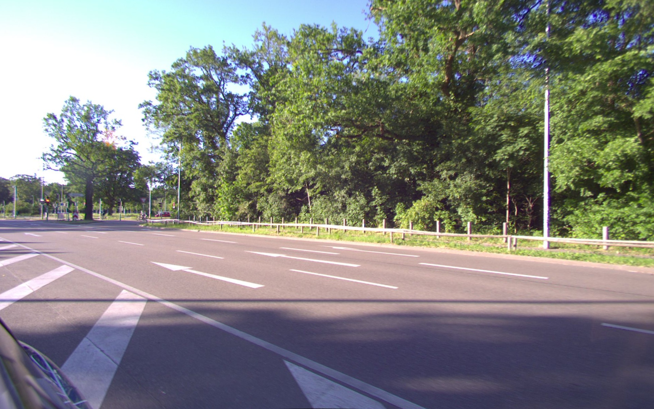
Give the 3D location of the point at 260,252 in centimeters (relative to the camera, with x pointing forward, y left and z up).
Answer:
(1176, 212, -166)

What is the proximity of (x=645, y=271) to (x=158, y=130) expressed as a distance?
156 ft

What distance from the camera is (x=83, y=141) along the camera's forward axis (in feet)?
154

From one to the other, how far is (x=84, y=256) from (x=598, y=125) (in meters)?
18.4

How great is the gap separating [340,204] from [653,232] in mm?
15419

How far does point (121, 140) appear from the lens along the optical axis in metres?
53.3

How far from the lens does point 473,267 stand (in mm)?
9090

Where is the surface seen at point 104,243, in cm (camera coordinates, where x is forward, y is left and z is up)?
(1536, 983, -175)

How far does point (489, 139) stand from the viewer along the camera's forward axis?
16.9 metres

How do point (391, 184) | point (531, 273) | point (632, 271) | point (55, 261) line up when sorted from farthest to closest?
1. point (391, 184)
2. point (55, 261)
3. point (632, 271)
4. point (531, 273)

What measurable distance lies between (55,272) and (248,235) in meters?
13.2

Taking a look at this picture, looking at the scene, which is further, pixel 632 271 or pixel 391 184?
pixel 391 184

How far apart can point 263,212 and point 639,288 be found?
2577 cm

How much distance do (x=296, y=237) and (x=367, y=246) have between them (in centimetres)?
484

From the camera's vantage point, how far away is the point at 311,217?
87.7 ft

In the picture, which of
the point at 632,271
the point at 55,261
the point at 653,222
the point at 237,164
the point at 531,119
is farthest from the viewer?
the point at 237,164

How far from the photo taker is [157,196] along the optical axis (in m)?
49.0

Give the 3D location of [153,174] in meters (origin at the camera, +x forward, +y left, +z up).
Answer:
(42.14, 20.89, 3.44)

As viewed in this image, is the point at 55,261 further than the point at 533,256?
No

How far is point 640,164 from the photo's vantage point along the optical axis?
13761 mm

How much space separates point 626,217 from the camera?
14495 millimetres

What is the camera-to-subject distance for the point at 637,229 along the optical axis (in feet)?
43.4

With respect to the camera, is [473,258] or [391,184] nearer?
[473,258]
